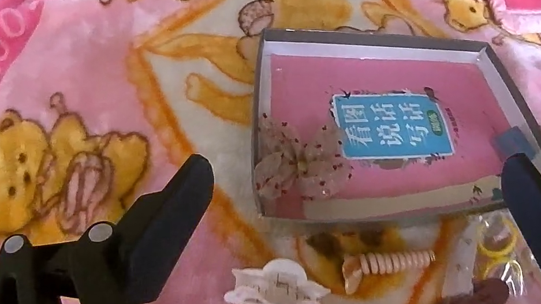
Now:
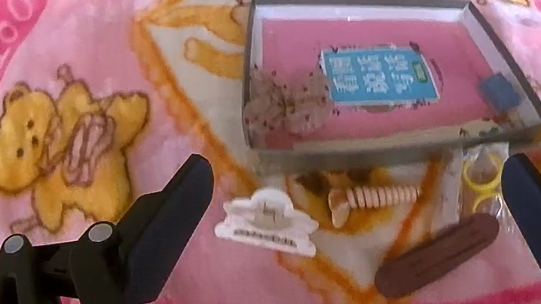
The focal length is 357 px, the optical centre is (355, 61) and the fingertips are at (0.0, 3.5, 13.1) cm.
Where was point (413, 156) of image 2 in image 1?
[426, 218]
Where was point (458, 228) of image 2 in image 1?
[470, 296]
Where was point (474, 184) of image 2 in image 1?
[487, 250]
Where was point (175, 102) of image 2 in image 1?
[176, 149]
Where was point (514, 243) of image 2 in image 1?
out of view
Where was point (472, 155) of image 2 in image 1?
[487, 221]
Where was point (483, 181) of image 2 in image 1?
[497, 247]
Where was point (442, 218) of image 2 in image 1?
[456, 287]
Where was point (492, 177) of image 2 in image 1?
[506, 244]
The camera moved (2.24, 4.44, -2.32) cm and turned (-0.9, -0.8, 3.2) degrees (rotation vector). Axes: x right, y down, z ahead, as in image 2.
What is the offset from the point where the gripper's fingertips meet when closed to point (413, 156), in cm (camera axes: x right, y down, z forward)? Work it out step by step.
In image 1: (426, 218)
Lens distortion: too large to triangulate
Estimated depth ≈ 30.7 cm
Right of the camera ≈ 5.2 cm
Down from the camera ≈ 8.5 cm
From the fingertips = (right, down, depth) - fingertips = (5.2, 8.5, 30.7) - (0.0, 3.5, 13.1) = (5.2, 5.0, 17.6) cm
Would closing now pinch that exact spot? no
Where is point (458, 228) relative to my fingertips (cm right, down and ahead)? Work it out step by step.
In image 1: (470, 296)
Lens distortion: too large to triangulate
Estimated depth ≈ 26.2 cm
Right of the camera ≈ 8.5 cm
Down from the camera ≈ 13.8 cm
From the fingertips = (right, down, depth) - fingertips = (8.5, 13.8, 26.2) - (0.0, 3.5, 13.1) = (8.5, 10.3, 13.1) cm
Would closing now pinch that exact spot? no
